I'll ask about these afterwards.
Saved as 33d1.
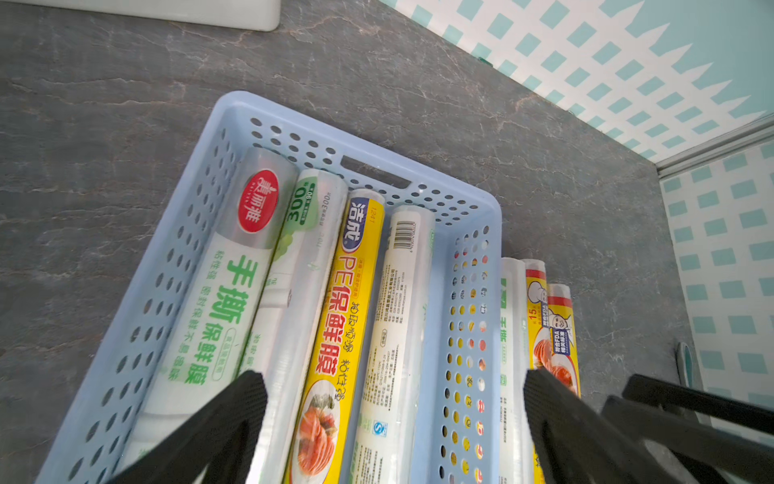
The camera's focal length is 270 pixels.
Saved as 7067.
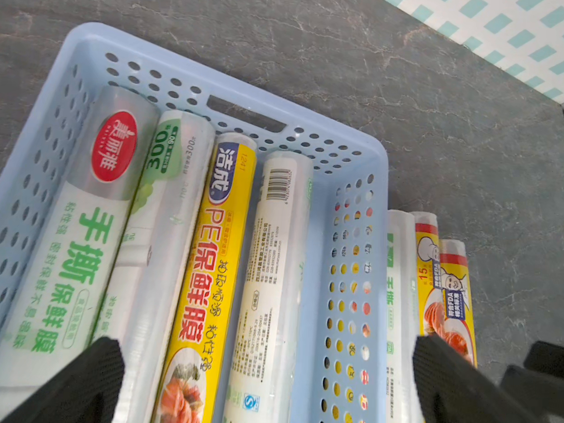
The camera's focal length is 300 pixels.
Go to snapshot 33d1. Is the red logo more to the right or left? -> Left.
